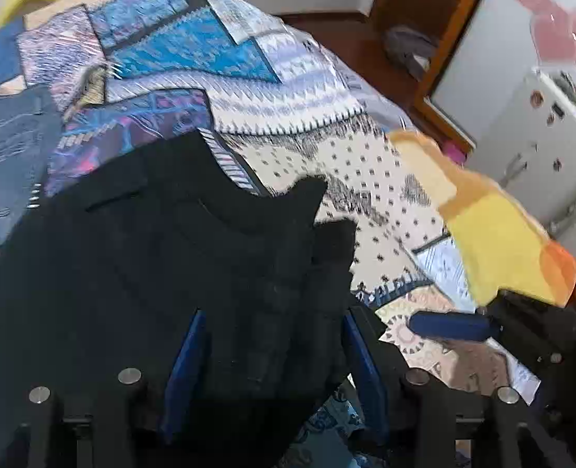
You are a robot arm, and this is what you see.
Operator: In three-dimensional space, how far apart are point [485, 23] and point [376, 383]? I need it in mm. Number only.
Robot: 1430
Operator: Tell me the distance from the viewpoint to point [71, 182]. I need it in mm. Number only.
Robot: 248
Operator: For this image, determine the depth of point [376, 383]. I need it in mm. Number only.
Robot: 76
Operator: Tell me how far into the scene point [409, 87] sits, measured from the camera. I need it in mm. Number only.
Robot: 1531
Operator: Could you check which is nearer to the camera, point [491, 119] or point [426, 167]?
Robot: point [426, 167]
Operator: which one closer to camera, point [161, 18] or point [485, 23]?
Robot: point [161, 18]
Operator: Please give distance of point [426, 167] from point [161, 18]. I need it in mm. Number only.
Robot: 556
